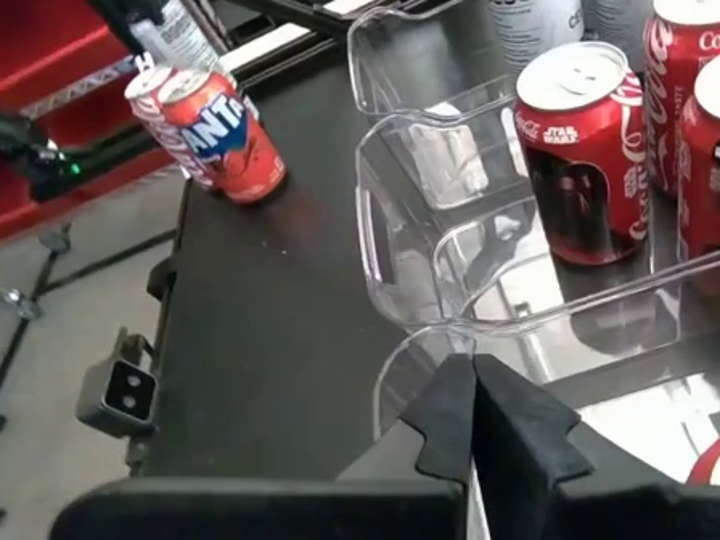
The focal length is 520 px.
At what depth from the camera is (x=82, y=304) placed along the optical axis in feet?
7.516

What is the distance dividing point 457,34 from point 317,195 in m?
0.204

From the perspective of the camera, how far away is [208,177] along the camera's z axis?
58.2cm

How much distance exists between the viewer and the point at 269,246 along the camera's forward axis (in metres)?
0.493

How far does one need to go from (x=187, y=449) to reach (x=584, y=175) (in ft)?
1.066

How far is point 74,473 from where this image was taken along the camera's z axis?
66.63 inches

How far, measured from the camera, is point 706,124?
203mm

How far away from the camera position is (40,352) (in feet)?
7.207

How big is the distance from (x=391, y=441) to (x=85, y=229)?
2.971 m

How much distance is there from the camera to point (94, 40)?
4.995ft

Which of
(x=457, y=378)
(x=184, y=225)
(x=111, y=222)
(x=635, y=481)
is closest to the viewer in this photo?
(x=635, y=481)

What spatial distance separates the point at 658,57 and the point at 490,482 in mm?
265

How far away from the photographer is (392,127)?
0.346 m

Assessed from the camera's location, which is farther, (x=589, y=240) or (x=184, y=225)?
(x=184, y=225)

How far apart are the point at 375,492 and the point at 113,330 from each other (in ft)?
7.377

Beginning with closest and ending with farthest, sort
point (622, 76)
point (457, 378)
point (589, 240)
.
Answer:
1. point (457, 378)
2. point (622, 76)
3. point (589, 240)

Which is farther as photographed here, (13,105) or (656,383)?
(13,105)

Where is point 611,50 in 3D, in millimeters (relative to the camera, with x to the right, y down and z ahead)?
(126, -110, 250)

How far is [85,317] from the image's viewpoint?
7.272ft

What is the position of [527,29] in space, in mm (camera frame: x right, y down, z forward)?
(105, -150, 316)

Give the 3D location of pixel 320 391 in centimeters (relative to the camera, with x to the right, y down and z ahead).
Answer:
(-2.6, 8.4, 36.5)

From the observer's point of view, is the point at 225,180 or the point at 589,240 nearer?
the point at 589,240

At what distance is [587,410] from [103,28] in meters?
1.658
